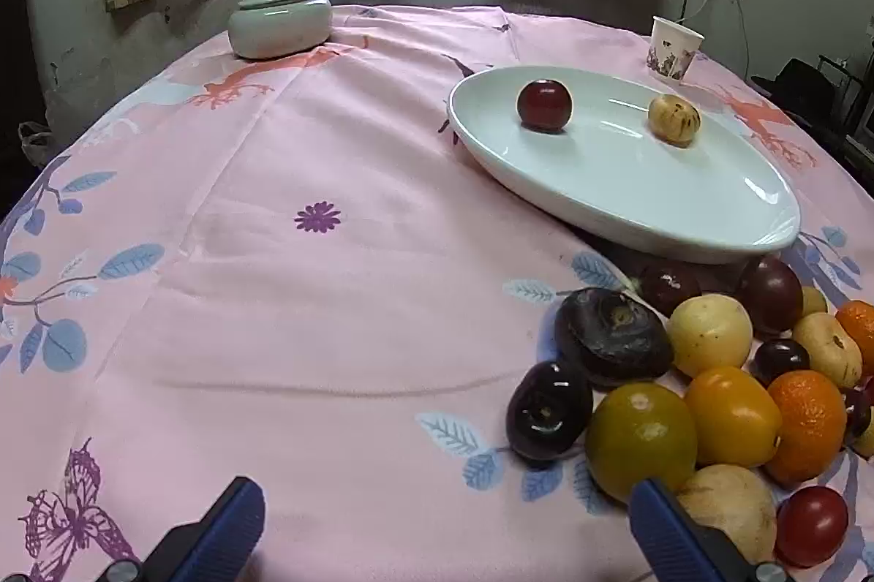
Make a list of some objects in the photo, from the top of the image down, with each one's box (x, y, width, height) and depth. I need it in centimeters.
paper cup: [647, 17, 57, 63], 41.5 cm
white oval plate: [448, 66, 352, 198], 26.6 cm
red cherry tomato: [517, 80, 56, 52], 27.5 cm
pale yellow fruit: [648, 94, 53, 54], 29.4 cm
pale yellow fruit: [802, 286, 26, 31], 18.5 cm
pale yellow fruit: [666, 293, 87, 84], 15.1 cm
red grape: [750, 339, 60, 48], 16.0 cm
yellow tomato: [685, 366, 97, 102], 12.3 cm
pale yellow fruit: [678, 464, 98, 100], 10.9 cm

